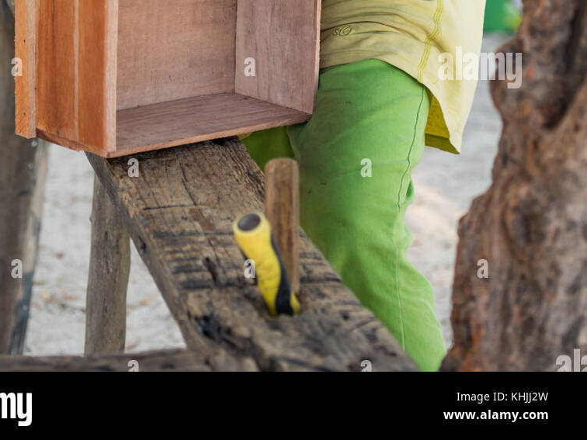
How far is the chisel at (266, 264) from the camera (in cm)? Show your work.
Edges: (246, 215), (283, 315)
Real span ~ 9.6 cm
Apparent span = sqrt((283 - 246)**2 + (315 - 215)**2) = 107 px
Focal length ~ 3280 px
Depth = focal length * real span / apparent span = 3280 * 9.6 / 107 = 294.3 cm
